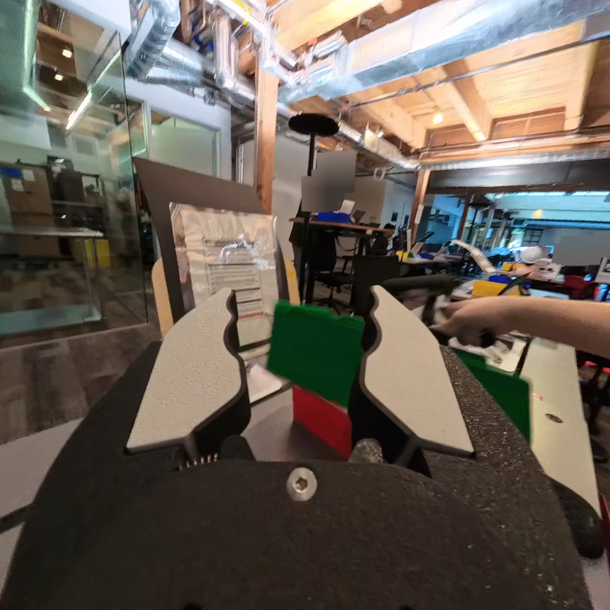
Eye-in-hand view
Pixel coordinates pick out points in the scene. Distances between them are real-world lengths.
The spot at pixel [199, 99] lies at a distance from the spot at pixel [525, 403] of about 4.7 metres.
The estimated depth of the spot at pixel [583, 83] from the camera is 3.0 metres.
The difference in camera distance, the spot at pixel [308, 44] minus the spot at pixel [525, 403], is 2.5 metres.
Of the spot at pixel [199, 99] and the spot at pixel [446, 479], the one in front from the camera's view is the spot at pixel [446, 479].
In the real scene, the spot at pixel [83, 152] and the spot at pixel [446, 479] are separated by 5.6 metres, point to point.
